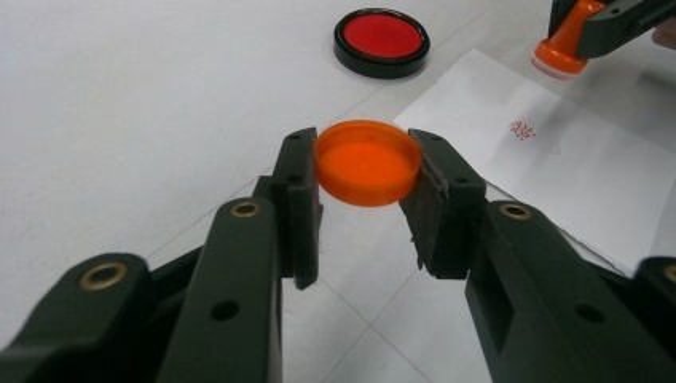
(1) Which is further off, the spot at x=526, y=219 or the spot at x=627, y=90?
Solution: The spot at x=627, y=90
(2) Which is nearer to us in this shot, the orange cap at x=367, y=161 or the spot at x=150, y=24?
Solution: The orange cap at x=367, y=161
